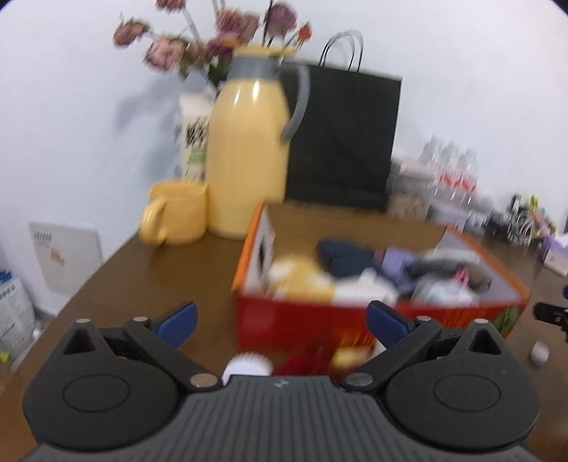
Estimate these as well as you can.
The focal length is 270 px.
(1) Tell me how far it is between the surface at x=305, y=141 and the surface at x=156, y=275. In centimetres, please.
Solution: 38.0 centimeters
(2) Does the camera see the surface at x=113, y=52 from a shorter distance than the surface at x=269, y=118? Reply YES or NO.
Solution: NO
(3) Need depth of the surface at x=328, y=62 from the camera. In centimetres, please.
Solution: 52.8 centimeters
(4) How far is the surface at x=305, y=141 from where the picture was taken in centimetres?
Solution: 51.3 centimeters
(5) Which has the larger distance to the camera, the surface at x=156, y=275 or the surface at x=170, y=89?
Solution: the surface at x=170, y=89
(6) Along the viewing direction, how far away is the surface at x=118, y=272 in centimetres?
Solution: 29.9 centimeters
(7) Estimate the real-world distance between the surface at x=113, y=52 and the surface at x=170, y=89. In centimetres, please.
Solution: 24.7 centimeters
